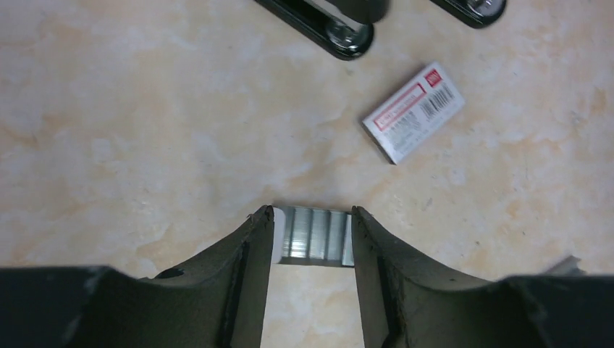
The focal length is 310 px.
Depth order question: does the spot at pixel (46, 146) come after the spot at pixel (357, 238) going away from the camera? Yes.
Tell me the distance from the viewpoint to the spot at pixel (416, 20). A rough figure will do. ~0.23 meters.
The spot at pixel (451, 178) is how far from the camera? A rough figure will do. ~0.24 meters.
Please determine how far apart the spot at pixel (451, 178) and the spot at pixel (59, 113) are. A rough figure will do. ~0.27 meters.
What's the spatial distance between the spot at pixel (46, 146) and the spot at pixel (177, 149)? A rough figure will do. ~0.08 meters.
